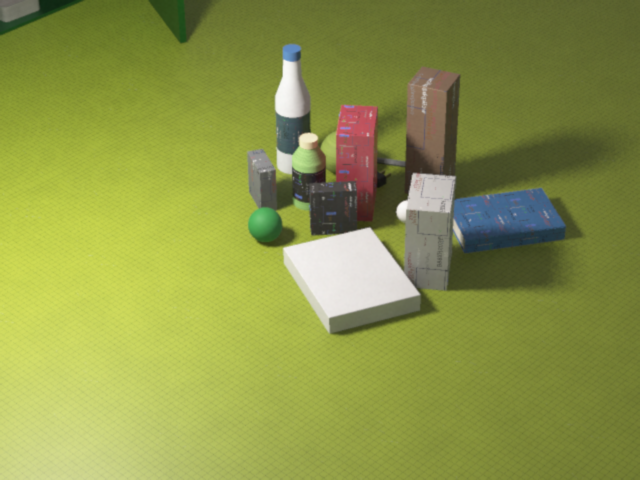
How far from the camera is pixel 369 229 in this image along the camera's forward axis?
7.902ft

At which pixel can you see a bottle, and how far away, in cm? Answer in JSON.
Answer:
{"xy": [307, 169], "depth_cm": 246.3}

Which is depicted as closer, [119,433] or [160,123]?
[119,433]

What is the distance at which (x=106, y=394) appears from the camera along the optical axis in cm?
213.1

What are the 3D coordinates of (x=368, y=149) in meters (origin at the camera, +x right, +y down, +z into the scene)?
(0.078, -0.146, 2.399)

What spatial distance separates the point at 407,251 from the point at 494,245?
189 mm

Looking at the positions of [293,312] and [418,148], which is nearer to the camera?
[293,312]

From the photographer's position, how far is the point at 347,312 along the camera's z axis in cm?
223.1

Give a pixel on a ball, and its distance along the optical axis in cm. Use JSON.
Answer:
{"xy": [265, 224], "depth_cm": 239.8}

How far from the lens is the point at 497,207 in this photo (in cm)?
246.7

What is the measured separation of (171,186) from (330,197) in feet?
1.053

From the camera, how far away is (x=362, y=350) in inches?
86.90

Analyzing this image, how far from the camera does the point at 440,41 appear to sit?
300.2cm

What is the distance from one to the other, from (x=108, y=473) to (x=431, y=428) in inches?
17.63

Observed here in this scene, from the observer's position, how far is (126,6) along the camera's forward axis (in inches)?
123.68

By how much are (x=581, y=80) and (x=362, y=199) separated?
0.644m

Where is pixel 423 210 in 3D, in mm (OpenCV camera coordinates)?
(156, -45, 2245)

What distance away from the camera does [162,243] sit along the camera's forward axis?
2435 millimetres

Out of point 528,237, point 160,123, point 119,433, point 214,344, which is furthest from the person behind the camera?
point 160,123
